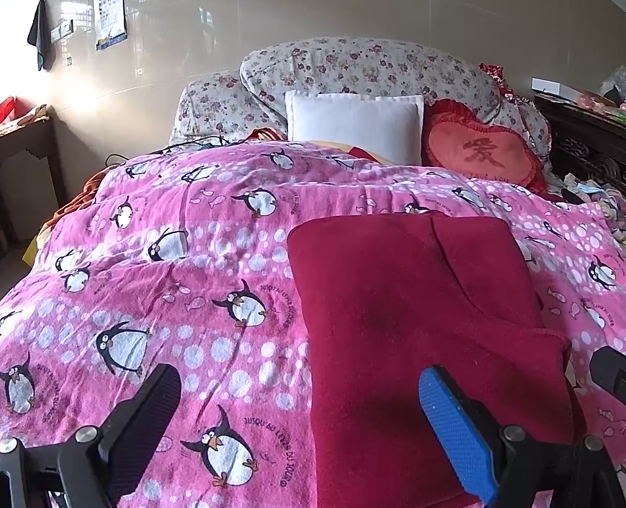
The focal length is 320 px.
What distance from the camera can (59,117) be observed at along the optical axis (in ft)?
3.852

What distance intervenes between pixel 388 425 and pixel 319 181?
368mm

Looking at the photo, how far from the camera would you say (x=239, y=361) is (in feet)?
0.763

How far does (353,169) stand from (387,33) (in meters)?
0.927

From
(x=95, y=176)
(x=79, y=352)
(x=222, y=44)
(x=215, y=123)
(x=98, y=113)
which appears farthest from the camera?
(x=98, y=113)

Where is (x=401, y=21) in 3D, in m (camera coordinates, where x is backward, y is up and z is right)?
(-0.987, 0.945, 0.363)

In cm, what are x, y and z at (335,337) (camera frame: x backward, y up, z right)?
(-18.1, -4.9, 1.3)

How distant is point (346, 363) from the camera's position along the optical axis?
0.166 metres

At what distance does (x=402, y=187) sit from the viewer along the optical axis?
0.401 meters

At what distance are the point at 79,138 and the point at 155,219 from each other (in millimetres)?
1484

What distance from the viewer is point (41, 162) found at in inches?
47.87

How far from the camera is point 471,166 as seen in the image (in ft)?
2.567

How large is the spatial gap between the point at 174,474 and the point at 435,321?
0.192 metres

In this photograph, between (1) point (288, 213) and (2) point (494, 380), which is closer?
(2) point (494, 380)

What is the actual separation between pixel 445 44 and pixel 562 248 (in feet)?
3.670

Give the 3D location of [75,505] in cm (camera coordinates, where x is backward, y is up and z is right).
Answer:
(-3.3, -4.9, -4.7)

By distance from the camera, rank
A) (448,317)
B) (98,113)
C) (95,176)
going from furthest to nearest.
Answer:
(98,113)
(95,176)
(448,317)

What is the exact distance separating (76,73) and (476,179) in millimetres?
1762

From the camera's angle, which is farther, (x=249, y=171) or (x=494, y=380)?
(x=249, y=171)

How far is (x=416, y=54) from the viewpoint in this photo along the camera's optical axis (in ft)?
2.771

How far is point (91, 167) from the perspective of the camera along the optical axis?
1329mm

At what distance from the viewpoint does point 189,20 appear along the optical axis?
994mm

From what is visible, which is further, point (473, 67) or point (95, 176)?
point (473, 67)
